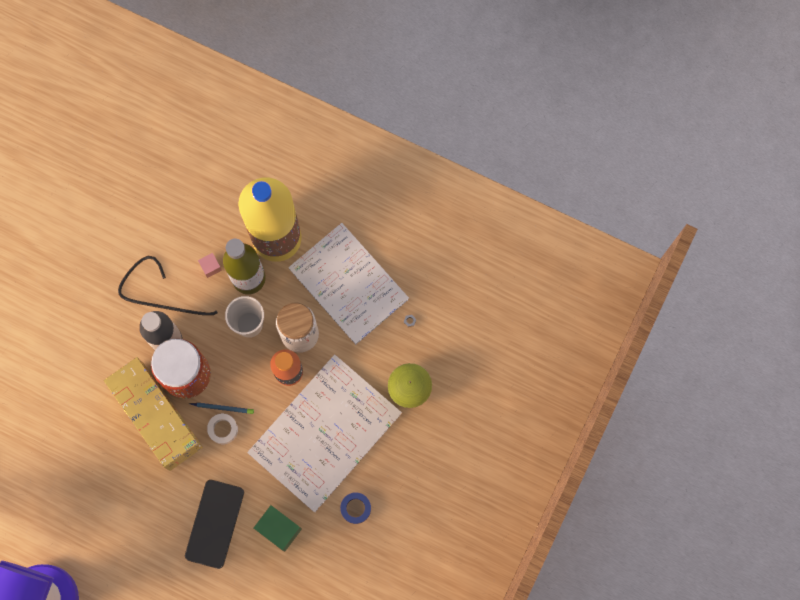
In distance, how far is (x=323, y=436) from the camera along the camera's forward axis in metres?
2.615

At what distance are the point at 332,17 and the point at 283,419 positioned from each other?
1.452 meters

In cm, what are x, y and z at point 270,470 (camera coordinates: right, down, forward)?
(-22.2, 29.2, 260.4)

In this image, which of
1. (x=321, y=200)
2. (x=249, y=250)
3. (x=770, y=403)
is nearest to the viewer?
(x=249, y=250)

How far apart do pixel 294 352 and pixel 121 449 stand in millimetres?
350

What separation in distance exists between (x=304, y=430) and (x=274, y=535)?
0.194 metres

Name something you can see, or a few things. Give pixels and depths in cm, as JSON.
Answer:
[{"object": "bottle", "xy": [243, 267], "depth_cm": 251.7}]

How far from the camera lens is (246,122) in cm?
274.0

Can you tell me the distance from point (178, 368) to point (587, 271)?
2.422 feet

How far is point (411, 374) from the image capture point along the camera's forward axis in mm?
2579

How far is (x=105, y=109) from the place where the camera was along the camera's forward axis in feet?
9.005

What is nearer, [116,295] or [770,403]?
[116,295]

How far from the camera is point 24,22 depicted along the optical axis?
9.113ft

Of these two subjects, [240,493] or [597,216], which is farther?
[597,216]

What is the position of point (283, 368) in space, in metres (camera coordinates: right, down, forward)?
(-0.194, 0.114, 2.532)

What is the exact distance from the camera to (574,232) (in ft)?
8.859

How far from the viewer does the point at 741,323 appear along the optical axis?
360.3cm

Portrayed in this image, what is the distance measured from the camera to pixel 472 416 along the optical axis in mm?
2635
